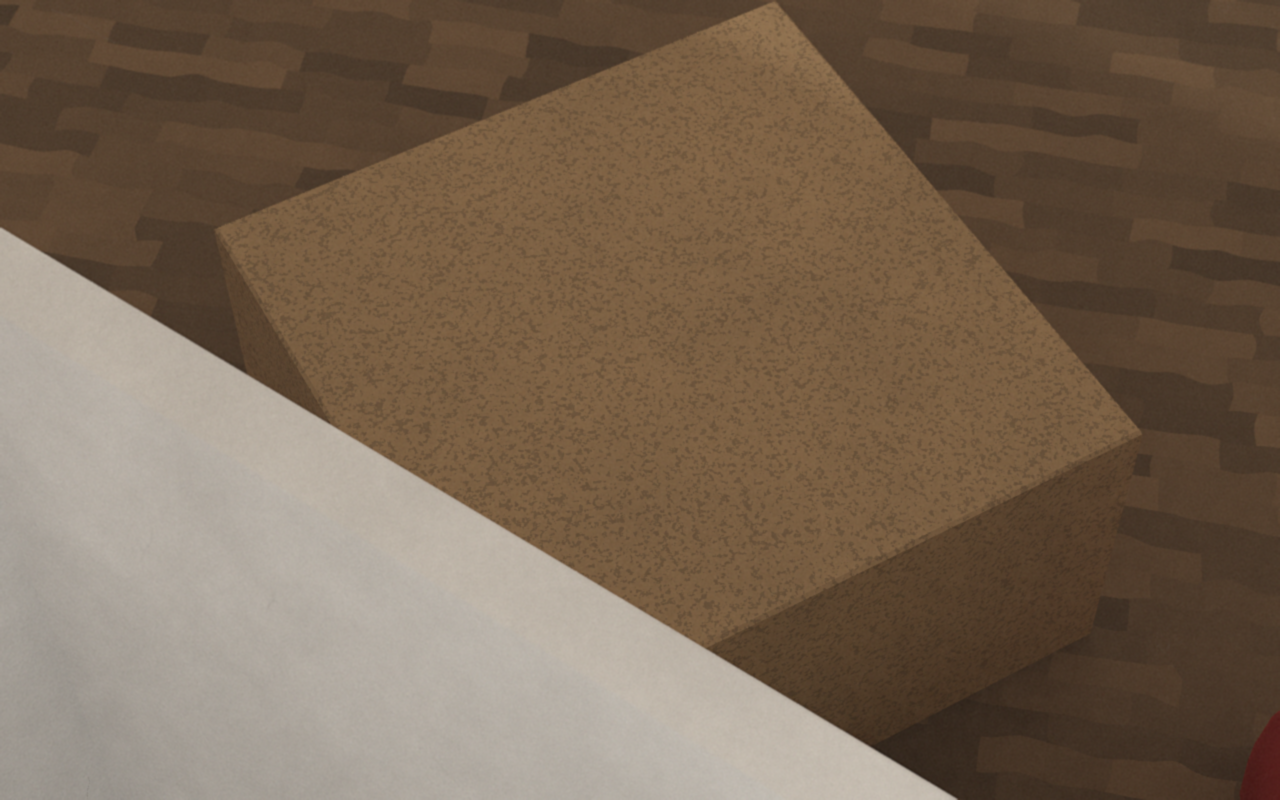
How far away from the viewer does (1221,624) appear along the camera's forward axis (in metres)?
0.562

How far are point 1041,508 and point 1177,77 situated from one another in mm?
211

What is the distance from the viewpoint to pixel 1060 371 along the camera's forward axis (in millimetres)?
507

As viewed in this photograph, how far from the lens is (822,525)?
48.4cm

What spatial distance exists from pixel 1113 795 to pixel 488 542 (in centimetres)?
26.3

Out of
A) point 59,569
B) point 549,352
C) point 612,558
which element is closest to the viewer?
point 59,569

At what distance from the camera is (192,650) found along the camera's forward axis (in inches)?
15.21

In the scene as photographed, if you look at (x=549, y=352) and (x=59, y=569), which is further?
(x=549, y=352)

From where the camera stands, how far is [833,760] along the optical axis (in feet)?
0.967

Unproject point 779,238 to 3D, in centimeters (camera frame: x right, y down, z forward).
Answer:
(3.0, -3.5, 52.9)

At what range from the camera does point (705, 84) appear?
557mm

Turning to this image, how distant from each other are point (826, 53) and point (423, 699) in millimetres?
370

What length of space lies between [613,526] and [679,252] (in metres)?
0.072

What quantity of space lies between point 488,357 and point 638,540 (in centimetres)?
5.6

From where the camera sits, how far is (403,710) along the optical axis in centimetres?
34.8

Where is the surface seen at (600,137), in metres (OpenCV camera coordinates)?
(-0.009, -0.059, 0.548)

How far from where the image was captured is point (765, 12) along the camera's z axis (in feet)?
1.874

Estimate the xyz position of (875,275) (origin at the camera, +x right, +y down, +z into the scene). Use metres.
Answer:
(0.050, -0.027, 0.523)

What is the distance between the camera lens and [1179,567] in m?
0.572

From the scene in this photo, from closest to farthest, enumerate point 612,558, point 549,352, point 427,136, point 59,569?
point 59,569
point 612,558
point 549,352
point 427,136

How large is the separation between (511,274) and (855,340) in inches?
2.96

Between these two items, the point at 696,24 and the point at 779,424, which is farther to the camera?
the point at 696,24

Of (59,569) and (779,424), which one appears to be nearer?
(59,569)
